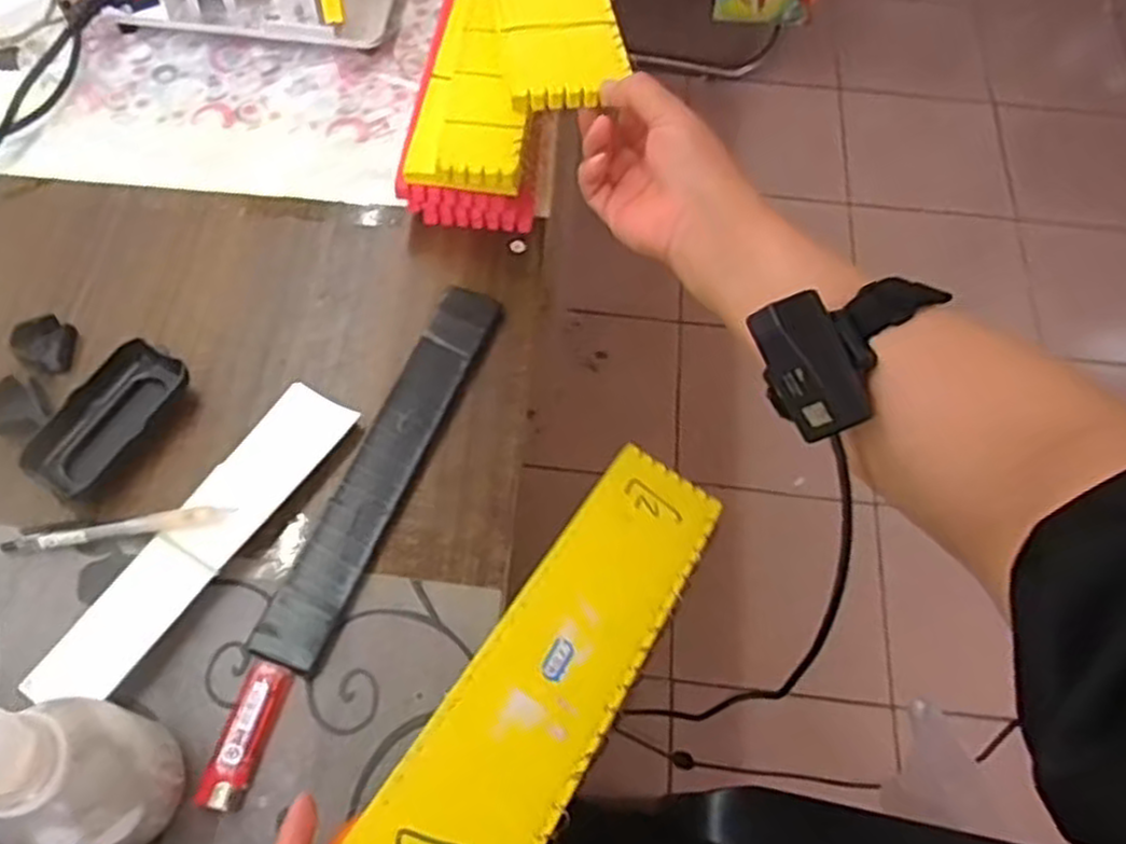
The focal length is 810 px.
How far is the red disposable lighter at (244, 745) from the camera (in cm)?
45.1
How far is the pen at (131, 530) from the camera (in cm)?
49.7
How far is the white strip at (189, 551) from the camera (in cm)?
49.3
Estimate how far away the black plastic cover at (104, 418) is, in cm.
53.0
